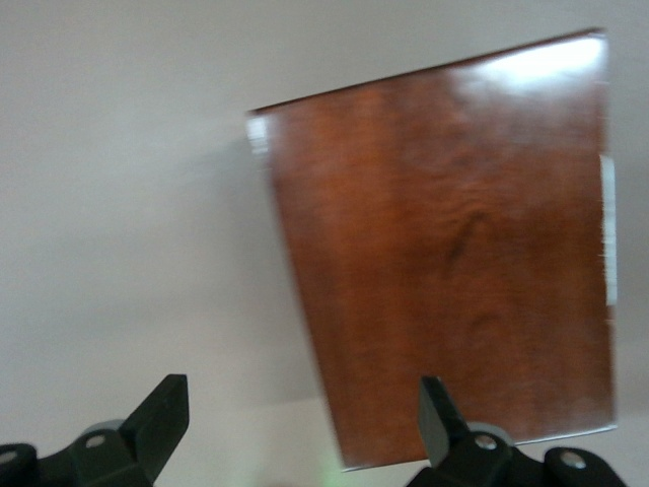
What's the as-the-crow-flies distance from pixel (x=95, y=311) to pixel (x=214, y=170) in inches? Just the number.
11.2

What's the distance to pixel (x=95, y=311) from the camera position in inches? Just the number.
22.9

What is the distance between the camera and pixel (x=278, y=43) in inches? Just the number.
18.7

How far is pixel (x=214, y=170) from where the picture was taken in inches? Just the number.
20.4

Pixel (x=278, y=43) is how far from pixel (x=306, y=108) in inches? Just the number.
9.3

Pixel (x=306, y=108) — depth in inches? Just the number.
11.6

